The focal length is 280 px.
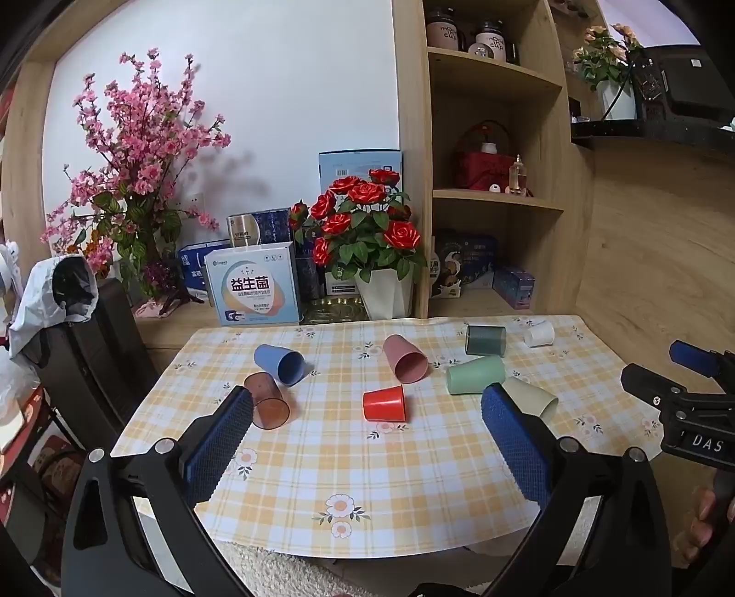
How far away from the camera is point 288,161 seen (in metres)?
0.911

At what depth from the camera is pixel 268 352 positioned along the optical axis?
566 mm

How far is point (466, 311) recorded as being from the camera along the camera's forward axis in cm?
88.4

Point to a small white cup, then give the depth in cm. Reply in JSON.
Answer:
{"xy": [539, 334], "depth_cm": 61.6}

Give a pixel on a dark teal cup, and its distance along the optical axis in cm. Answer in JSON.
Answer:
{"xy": [485, 340], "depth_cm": 60.0}

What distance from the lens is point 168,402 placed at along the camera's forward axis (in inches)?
18.84

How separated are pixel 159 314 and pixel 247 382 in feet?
2.487

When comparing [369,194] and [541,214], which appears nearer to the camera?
[369,194]

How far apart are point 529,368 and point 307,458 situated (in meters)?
0.509

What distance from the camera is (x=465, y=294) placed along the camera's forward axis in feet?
3.290

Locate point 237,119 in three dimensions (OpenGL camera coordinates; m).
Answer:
(-0.485, 0.703, -0.818)

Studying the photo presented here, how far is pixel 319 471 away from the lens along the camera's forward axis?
1.221 ft

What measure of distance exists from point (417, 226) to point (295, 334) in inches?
16.99

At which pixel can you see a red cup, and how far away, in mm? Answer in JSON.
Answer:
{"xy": [384, 403], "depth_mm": 440}

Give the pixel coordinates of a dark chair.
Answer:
(92, 340)

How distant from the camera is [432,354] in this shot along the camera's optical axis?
0.641 m

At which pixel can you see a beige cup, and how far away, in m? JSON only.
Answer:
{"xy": [530, 397], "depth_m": 0.408}

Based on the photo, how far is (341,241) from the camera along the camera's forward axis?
63.3cm

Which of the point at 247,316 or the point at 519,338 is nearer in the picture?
the point at 519,338

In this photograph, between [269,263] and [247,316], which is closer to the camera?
[269,263]

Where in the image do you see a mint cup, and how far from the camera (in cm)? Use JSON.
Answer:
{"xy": [475, 374], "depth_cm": 48.7}

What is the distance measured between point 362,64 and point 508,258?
0.932 meters

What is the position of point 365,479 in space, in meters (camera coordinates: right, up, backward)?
(0.000, -0.256, -0.361)
